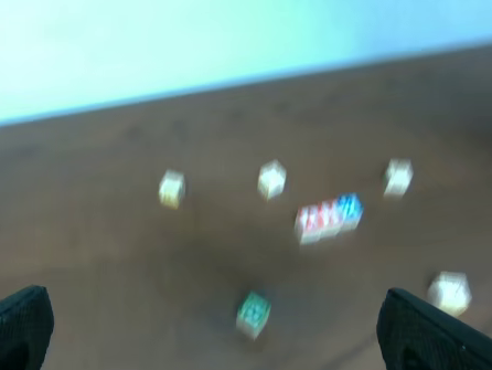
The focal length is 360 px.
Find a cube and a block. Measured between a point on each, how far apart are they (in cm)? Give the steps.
Cube: at (448, 293), depth ≈ 43.1 cm
Block: at (252, 316), depth ≈ 42.4 cm
Difference in the image plane ≈ 24.1 cm
Depth difference = 43.1 - 42.4 = 0.7 cm
Distance = √(difference in the image plane² + depth difference²) = √(24.1² + 0.7²) = 24.1 cm
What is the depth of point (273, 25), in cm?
70.7
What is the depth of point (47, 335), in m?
0.095
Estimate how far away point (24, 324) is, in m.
0.083
